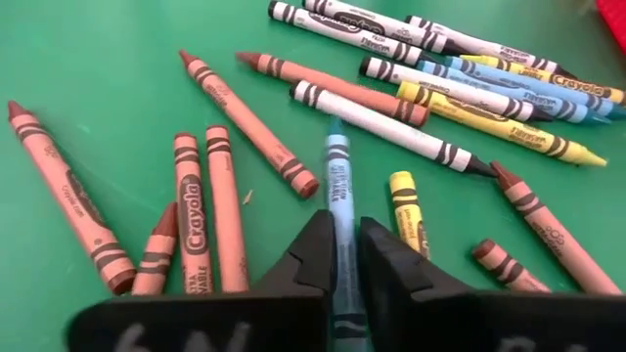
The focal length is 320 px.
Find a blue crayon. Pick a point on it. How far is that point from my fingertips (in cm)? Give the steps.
Where the fingertips would meet: at (346, 230), depth ≈ 10.9 cm
Blue crayon: at (565, 110), depth ≈ 13.4 cm
Forward = object depth - fingertip depth = 13.4 - 10.9 = 2.5 cm
Right of the fingertips ≈ 9.7 cm
Down from the fingertips ≈ -4.7 cm
Total distance = √(forward² + right² + down²) = √(2.5² + 9.7² + (-4.7)²) = 11.1 cm
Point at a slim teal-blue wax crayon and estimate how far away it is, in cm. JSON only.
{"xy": [348, 311], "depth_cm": 8.7}
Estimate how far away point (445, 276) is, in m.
0.065
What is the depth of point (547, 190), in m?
0.121
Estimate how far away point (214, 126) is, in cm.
11.3
